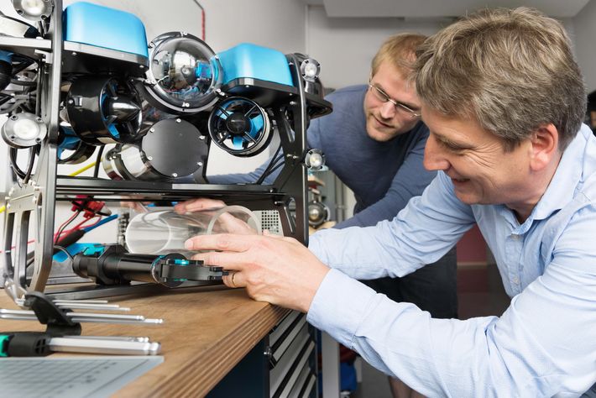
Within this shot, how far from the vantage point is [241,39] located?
2650 millimetres

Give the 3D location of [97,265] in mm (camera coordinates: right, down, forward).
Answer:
(-309, 103, 725)

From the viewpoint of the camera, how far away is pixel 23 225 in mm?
638

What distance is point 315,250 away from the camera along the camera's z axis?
101 centimetres

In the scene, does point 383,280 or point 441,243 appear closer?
point 441,243

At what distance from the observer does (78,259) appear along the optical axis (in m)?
0.76

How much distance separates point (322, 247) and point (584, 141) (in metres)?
0.54

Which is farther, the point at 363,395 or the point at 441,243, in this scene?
the point at 363,395

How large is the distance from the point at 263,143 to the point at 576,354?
611mm

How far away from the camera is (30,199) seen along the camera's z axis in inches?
24.0

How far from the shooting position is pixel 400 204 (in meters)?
1.40

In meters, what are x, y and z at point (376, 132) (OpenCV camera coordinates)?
(0.25, -0.22, 1.52)

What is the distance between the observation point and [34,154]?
0.63 m

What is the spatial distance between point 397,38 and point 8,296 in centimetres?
124

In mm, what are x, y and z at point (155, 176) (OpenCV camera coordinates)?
(-238, -37, 788)

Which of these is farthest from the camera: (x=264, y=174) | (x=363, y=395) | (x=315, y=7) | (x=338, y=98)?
(x=315, y=7)

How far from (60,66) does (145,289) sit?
1.17 ft

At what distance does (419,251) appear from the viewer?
1.14 m

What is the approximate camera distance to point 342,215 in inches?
195

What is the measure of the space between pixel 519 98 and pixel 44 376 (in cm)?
72

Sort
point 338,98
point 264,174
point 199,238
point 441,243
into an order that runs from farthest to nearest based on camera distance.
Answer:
point 338,98
point 441,243
point 264,174
point 199,238

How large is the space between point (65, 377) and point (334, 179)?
167 inches

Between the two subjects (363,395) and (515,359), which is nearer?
(515,359)
